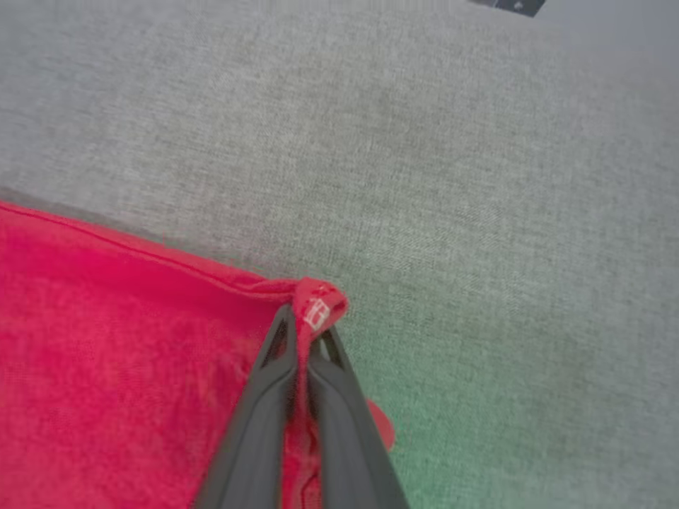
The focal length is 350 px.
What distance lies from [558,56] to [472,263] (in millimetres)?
122

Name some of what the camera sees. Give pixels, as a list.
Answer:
- small white tag (315,314)

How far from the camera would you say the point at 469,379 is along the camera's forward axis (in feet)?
0.42

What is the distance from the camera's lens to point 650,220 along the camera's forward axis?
161 millimetres

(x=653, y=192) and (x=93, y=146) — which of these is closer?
(x=93, y=146)

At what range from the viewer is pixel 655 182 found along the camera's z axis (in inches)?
6.59

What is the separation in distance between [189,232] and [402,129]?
0.10 metres

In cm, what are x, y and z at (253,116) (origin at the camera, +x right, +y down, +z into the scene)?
(-3.5, -5.6, 13.8)

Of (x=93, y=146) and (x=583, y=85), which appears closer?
(x=93, y=146)

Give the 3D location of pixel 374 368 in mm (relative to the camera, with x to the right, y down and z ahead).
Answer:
(12, 40, 123)

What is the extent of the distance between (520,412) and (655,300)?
0.08 metres

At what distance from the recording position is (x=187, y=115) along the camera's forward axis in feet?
0.44

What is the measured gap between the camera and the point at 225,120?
0.14 metres

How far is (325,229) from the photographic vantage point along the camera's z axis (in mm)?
131

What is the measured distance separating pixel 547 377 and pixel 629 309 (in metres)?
0.05

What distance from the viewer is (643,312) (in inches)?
5.85

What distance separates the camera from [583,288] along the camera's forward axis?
0.478 feet
